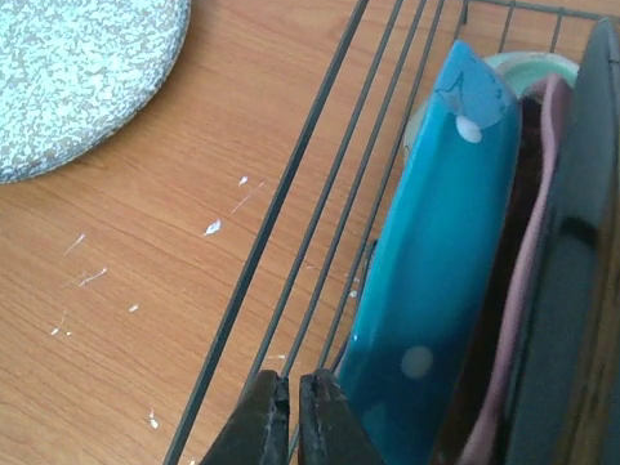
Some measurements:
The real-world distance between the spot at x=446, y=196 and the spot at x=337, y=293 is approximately 194 mm.
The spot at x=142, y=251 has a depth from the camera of 330 mm.
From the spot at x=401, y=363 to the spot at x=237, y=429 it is 48 mm.
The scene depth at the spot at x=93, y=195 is 350 mm.
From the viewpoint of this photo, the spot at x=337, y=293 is 304 mm away.
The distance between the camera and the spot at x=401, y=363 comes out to 107 mm.
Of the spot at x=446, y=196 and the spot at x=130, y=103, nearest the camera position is the spot at x=446, y=196.
